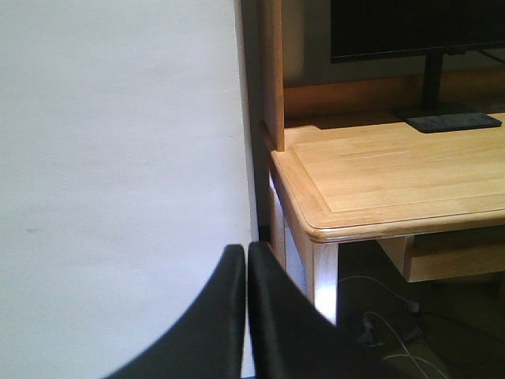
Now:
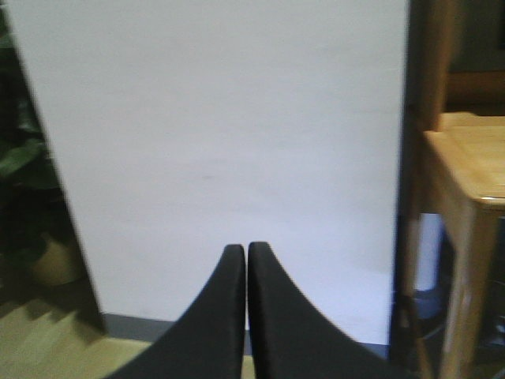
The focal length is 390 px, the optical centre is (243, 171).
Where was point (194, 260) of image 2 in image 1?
[34, 328]
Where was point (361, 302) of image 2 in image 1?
hidden
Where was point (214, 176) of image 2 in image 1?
[40, 226]
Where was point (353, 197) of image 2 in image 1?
[209, 229]
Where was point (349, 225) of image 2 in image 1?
[209, 259]
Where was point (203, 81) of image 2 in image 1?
[2, 113]
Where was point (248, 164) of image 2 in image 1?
[82, 207]
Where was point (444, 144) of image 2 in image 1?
[287, 165]
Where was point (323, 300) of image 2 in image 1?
hidden
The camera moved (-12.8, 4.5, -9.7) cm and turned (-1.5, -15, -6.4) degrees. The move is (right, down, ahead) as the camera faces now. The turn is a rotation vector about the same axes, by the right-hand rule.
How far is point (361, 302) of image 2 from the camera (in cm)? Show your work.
Match in image 1: hidden, so can't triangulate
Estimated depth ≈ 106.1 cm
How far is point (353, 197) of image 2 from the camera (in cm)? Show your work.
Match in image 1: (209, 229)
Lens distortion: small
With the camera's turn undone = (209, 229) rotated by (1.5, 15, 6.4) degrees = (306, 221)
Parallax in x = 306 - 353 = -47 px
Pixels from centre = 306 - 243 = 63 px
Depth = (focal length × move right - pixels from centre × move ahead) / parallax = (390 × (-12.8) - 63 × (-9.7)) / (-47) = (-4992 - (-611.1)) / (-47) = -4380.9 / (-47) = 93.2 cm
